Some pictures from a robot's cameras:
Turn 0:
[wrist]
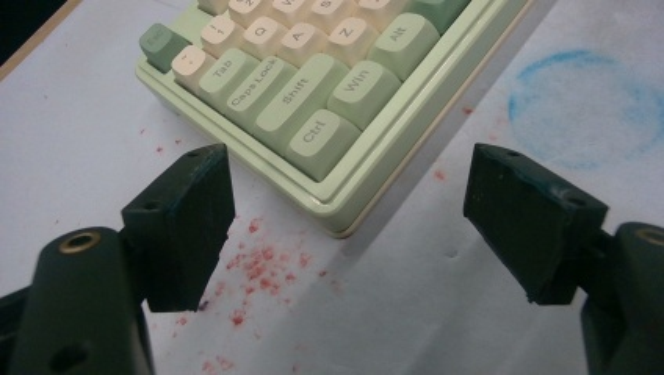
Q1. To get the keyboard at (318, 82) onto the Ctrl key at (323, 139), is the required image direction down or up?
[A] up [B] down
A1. B

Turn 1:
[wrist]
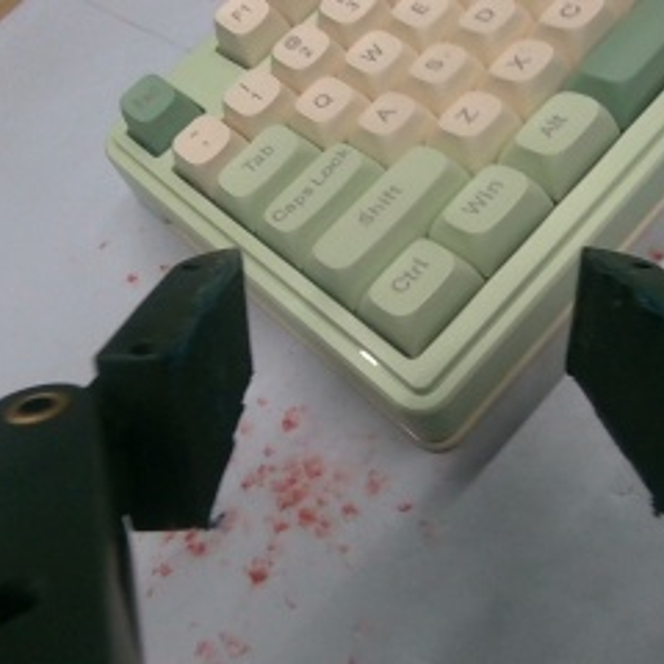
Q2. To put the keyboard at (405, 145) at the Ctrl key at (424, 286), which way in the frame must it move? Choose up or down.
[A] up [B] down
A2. B

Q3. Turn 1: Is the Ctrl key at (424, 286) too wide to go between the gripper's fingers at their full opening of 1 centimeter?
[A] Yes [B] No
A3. A

